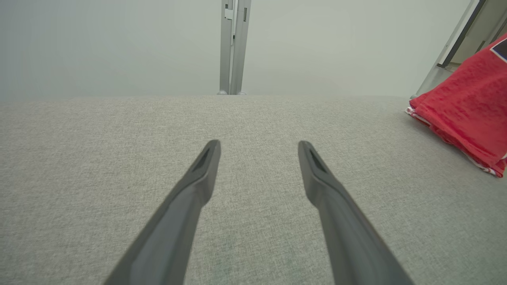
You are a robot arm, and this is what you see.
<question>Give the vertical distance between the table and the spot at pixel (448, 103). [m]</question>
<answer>Roughly 0.053 m</answer>
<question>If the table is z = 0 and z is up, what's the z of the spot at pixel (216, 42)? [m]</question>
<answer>Roughly 0.019 m</answer>
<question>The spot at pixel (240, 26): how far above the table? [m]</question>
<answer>Roughly 0.070 m</answer>
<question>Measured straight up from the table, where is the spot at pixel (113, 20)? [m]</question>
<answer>Roughly 0.058 m</answer>
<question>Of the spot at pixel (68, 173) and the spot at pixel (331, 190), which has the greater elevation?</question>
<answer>The spot at pixel (331, 190)</answer>
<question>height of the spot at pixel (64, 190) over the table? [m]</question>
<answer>Roughly 0.000 m</answer>
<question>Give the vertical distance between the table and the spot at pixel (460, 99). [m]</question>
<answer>Roughly 0.066 m</answer>
